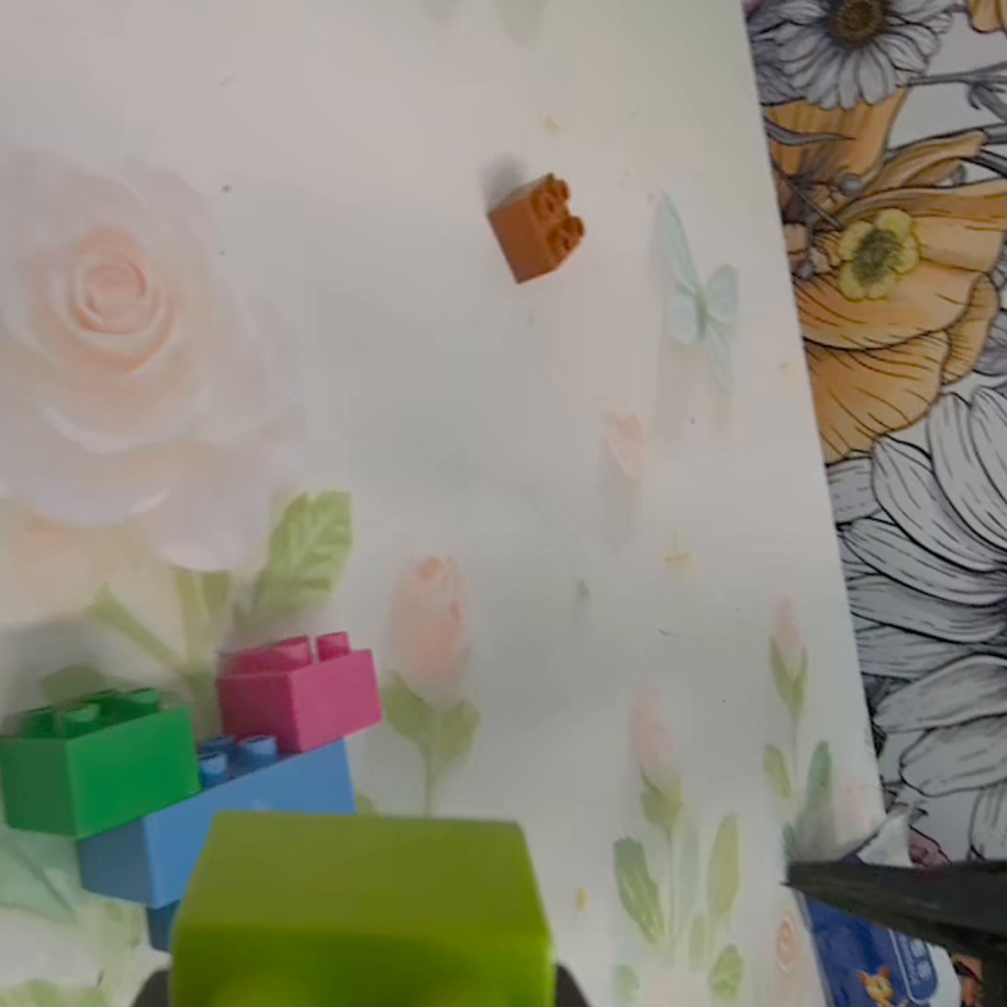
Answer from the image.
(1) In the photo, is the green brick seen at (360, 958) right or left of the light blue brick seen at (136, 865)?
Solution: Right.
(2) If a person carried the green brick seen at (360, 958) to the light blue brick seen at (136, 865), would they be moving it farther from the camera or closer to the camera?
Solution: Farther.
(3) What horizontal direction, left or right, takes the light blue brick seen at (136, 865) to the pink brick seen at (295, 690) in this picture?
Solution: Right.
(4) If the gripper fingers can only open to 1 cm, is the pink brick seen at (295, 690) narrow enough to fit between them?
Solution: No.
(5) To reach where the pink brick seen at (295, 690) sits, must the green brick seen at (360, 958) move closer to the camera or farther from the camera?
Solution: Farther.
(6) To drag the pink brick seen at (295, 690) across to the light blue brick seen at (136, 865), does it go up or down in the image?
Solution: Down.
